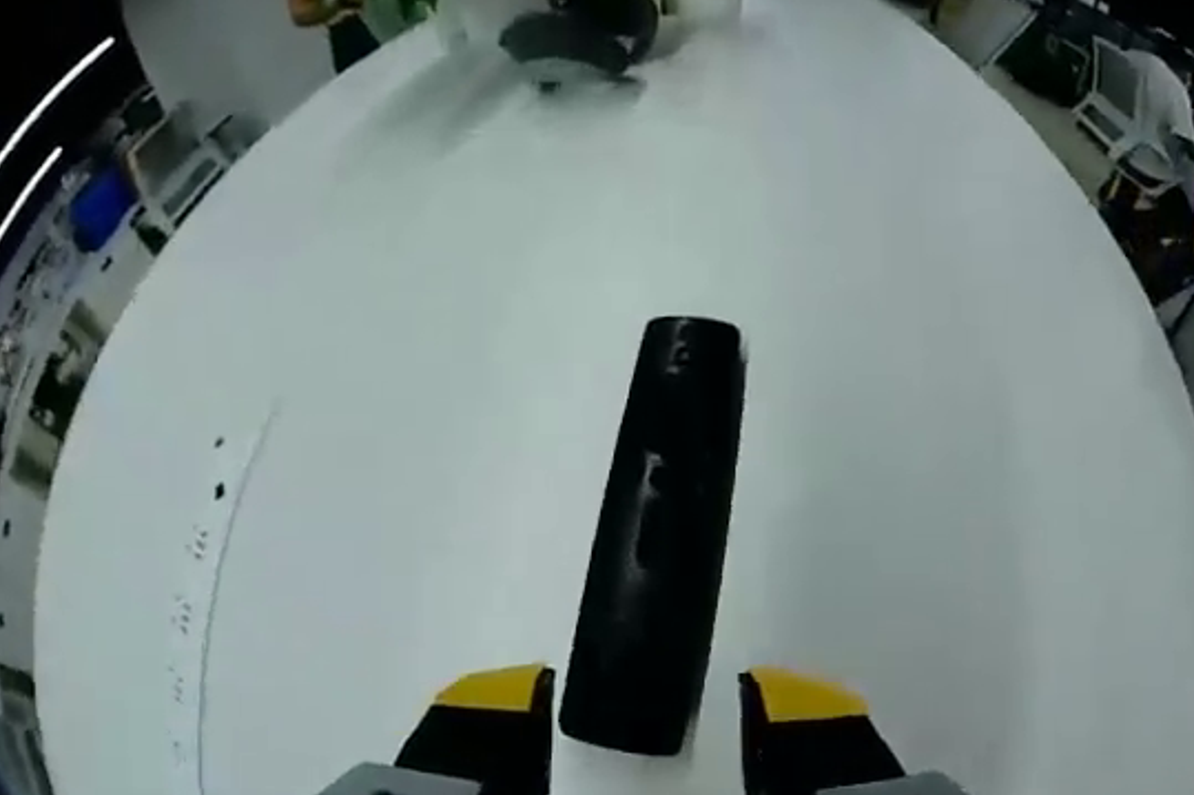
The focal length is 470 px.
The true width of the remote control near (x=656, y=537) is 42 mm.
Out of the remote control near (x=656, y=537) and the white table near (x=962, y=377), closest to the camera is the remote control.
